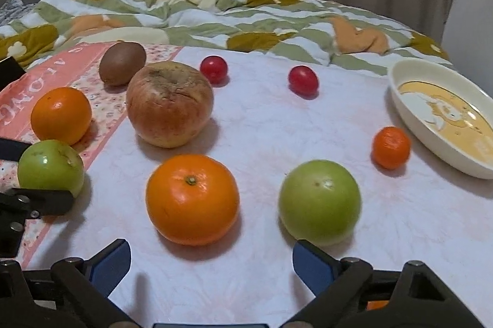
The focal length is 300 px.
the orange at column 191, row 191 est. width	5.6 centimetres
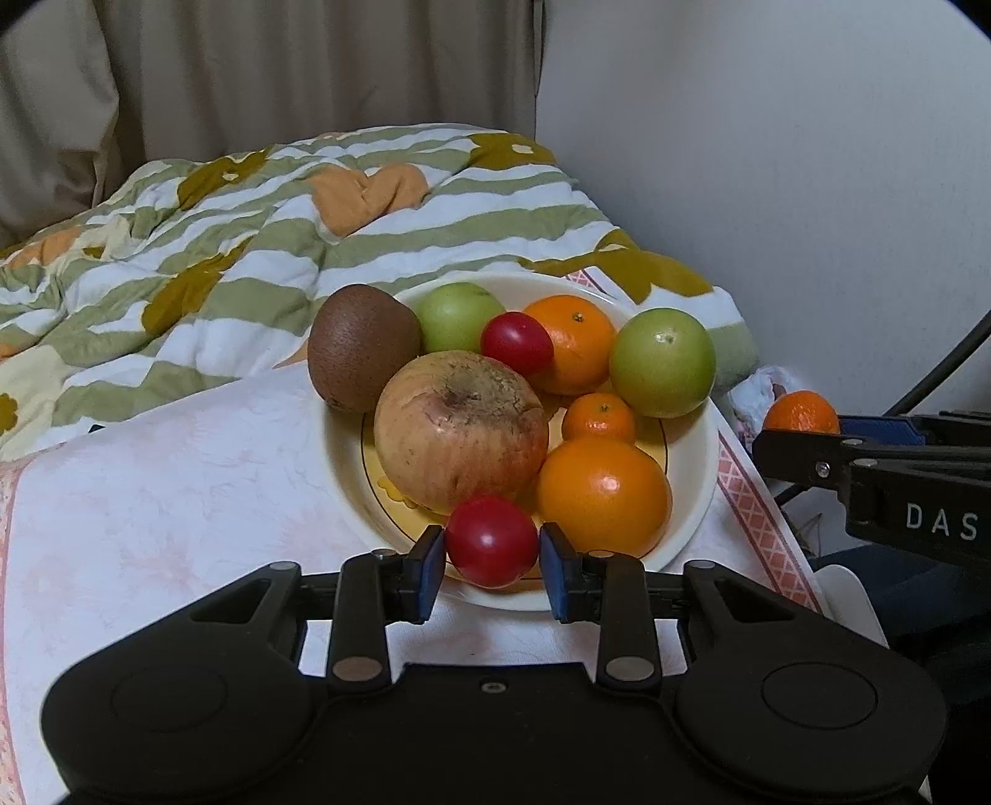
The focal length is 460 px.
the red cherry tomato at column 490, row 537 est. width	3.1 centimetres
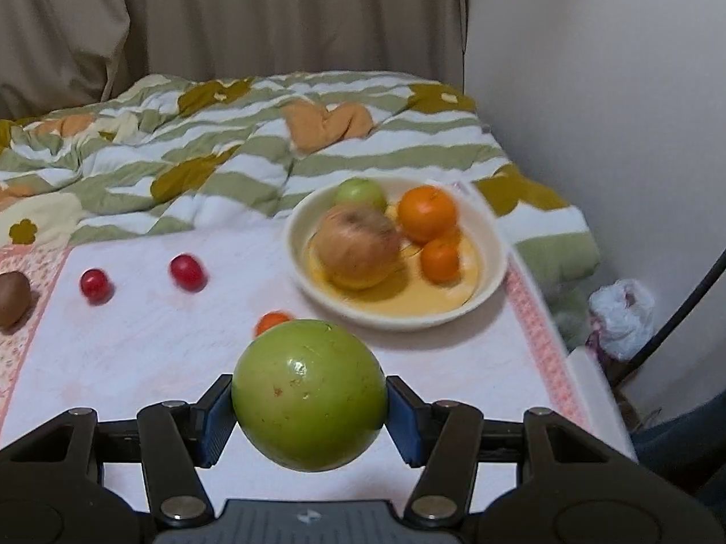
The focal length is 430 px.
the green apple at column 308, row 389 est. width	4.5 centimetres
